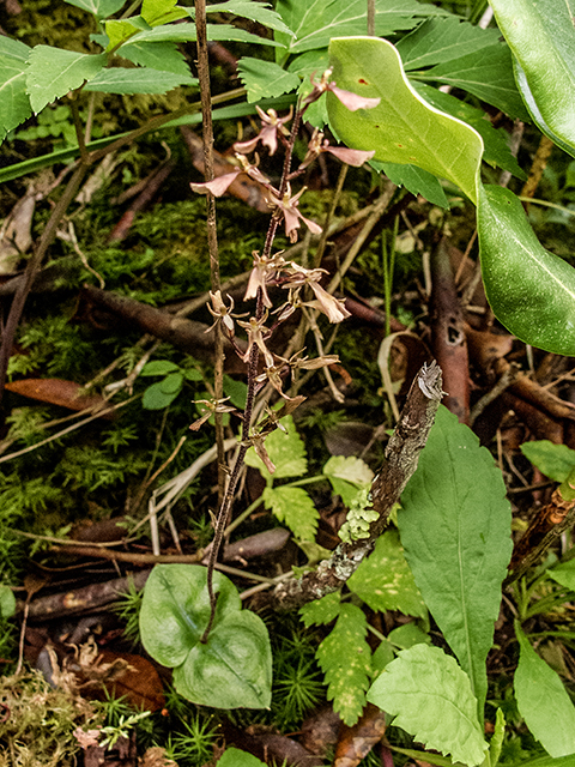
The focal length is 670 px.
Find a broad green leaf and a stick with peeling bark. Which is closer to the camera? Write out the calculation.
Broad green leaf: pixel (458, 539), depth ≈ 24.6 cm
Stick with peeling bark: pixel (381, 494), depth ≈ 21.1 cm
Comparison: 21.1 < 24.6
Closer to the camera: stick with peeling bark
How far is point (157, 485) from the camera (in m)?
0.308
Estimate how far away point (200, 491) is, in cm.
30.8
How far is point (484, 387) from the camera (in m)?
0.325
